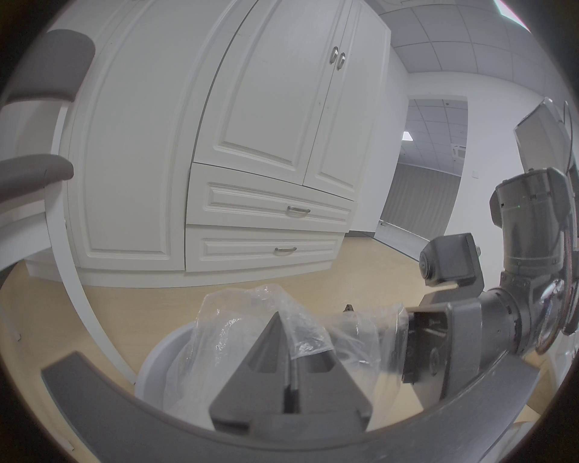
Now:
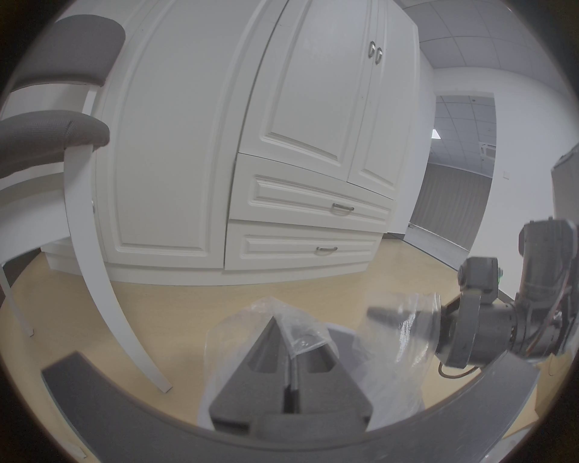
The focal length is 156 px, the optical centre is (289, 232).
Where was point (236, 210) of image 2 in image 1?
[193, 216]
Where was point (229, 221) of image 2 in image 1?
[186, 226]
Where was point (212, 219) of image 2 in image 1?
[171, 224]
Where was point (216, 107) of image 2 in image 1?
[172, 119]
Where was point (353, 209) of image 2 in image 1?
[309, 211]
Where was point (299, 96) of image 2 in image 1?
[252, 104]
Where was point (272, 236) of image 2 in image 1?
[229, 238]
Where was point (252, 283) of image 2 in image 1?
[215, 284]
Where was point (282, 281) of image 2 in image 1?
[244, 281]
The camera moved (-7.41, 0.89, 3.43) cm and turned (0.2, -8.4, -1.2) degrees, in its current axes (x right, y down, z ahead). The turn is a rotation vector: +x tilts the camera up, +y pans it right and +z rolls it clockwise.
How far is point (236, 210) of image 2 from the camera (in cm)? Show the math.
Match in image 1: (193, 216)
Lens distortion: too large to triangulate
Depth by eye ≈ 42.7 cm
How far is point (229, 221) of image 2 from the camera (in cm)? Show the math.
Match in image 1: (186, 226)
Lens distortion: too large to triangulate
Depth by eye ≈ 43.7 cm
